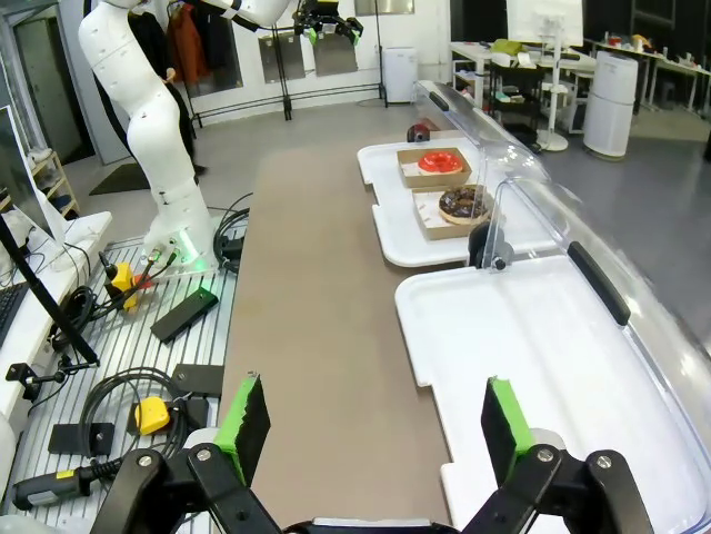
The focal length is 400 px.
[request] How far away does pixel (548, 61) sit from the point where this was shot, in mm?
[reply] 2538 mm
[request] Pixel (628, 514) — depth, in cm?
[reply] 6.1 cm
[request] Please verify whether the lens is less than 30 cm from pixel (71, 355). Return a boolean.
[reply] False
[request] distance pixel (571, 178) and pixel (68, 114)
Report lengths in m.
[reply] 5.559 m
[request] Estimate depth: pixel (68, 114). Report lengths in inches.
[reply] 152.5 in
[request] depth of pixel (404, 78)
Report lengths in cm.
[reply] 389.5 cm
